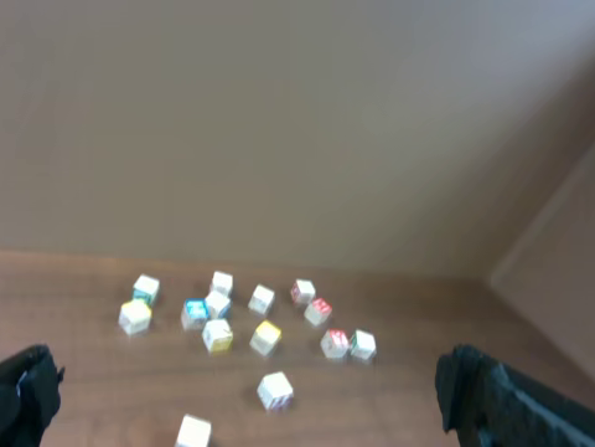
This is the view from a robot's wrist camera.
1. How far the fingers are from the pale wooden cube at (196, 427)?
Around 38.0 centimetres
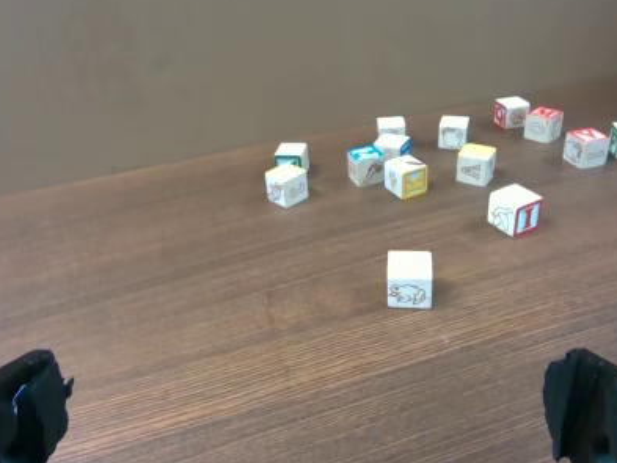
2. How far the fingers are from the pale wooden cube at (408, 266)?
Around 27.1 centimetres
